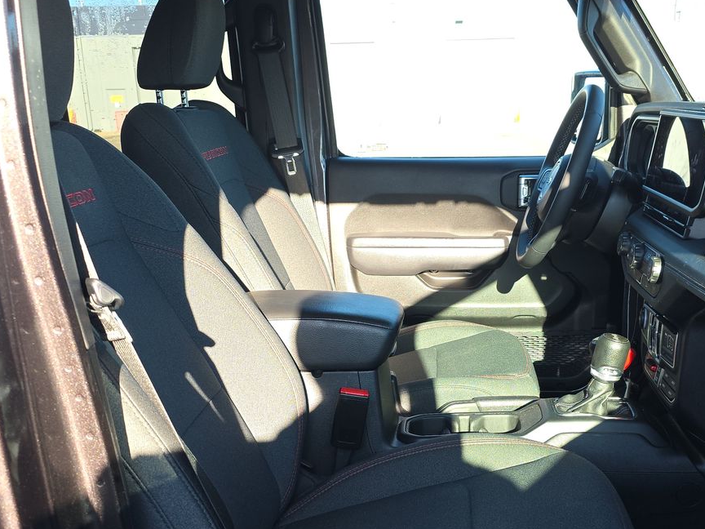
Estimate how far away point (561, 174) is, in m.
1.714
